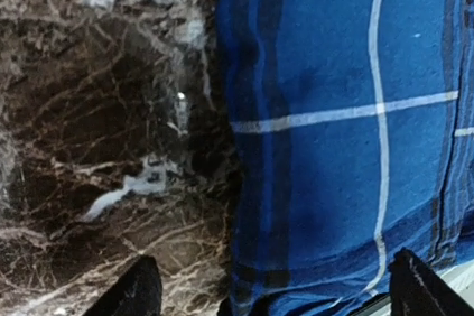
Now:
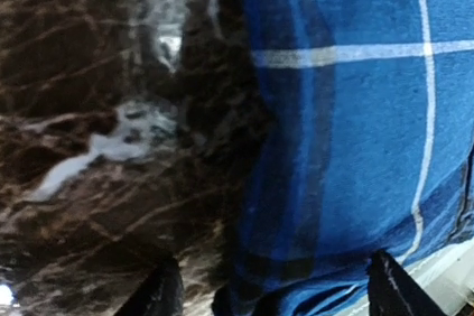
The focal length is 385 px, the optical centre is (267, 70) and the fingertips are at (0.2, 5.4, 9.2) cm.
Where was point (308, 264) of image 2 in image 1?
[285, 275]
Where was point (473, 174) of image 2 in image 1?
[446, 207]
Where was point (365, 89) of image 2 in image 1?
[318, 144]
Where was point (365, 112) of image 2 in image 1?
[319, 161]
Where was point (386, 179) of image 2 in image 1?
[343, 211]
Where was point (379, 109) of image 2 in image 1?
[332, 158]
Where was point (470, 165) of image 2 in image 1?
[442, 199]
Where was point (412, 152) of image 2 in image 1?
[368, 190]
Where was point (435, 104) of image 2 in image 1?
[389, 151]
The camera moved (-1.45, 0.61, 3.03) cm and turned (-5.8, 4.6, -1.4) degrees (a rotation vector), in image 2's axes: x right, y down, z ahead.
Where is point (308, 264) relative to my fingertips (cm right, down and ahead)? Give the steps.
In image 1: (285, 275)
Lens distortion: large, but it has little effect on this depth
With the camera's turn undone = (285, 275) rotated by (5.8, -4.6, 1.4) degrees = (250, 227)
Parallax in x = 250 - 308 = -58 px
Pixels from centre = 250 - 267 = -17 px
Depth = (focal length * move right - pixels from centre * move ahead) / parallax = (385 * (-1.45) - (-17) * 3.03) / (-58) = (-558.25 - (-51.51)) / (-58) = -506.74 / (-58) = 8.7 cm
Right of the camera: about 1.0 cm
Down from the camera: about 4.8 cm
From the fingertips = (right, down, depth) - fingertips = (1.0, 4.8, 8.7) - (0.2, 5.4, 9.2) = (0.8, -0.6, -0.5) cm
Between the fingers? yes
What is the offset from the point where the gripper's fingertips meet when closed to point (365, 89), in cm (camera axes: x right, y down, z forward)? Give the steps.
In image 1: (318, 144)
Lens distortion: small
With the camera's turn undone = (318, 144) rotated by (5.8, -4.6, 1.4) degrees = (285, 105)
Parallax in x = 285 - 365 = -80 px
Pixels from centre = 285 - 267 = 18 px
Depth = (focal length * move right - pixels from centre * move ahead) / parallax = (385 * (-1.45) - 18 * 3.03) / (-80) = (-558.25 - 54.54) / (-80) = -612.79 / (-80) = 7.7 cm
Right of the camera = (x - centre x) * depth / focal length = (365 - 267) * 7.7 / 385 = 2.0 cm
Down from the camera = (y - centre y) * depth / focal length = (89 - 70) * 7.7 / 385 = 0.4 cm
From the fingertips = (right, down, depth) - fingertips = (2.0, 0.4, 7.7) - (0.2, 5.4, 9.2) = (1.8, -5.0, -1.5) cm
Between the fingers? no
